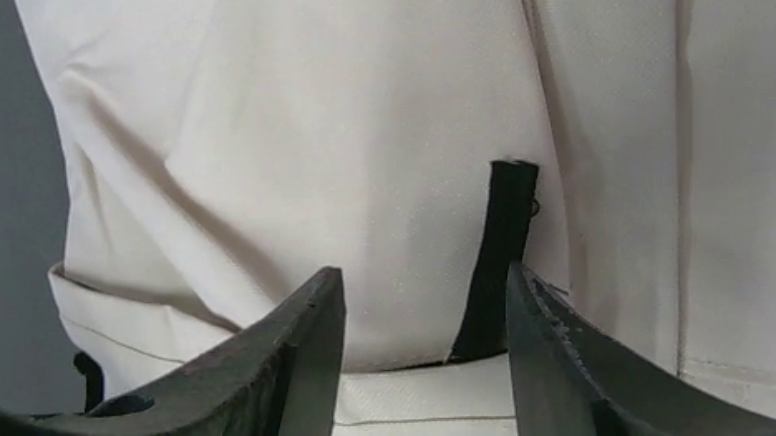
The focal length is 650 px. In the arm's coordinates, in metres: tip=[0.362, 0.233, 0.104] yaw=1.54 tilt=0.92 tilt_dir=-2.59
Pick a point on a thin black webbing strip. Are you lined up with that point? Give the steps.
Thin black webbing strip: pixel (511, 196)
Where the gripper would land if lowered straight down: (451, 271)
Error right in the image ≈ 0.013 m
Error up in the image ≈ 0.019 m
Image right, in the arm's axes = (cos(yaw), sin(yaw)) = (cos(1.54), sin(1.54)) = (0.031, 1.000)
Image up, in the arm's axes = (-sin(yaw), cos(yaw)) = (-1.000, 0.031)
Move = error right × image right + error up × image up = 0.013 × (0.031, 1.000) + 0.019 × (-1.000, 0.031) = (-0.019, 0.014) m
Target = tip + move = (0.362, 0.233) + (-0.019, 0.014) = (0.343, 0.247) m
Length of the move = √((-0.019)² + 0.014²) = 0.024 m
Lined up (within 0.02 m)? 0.024 ≥ 0.02, so no
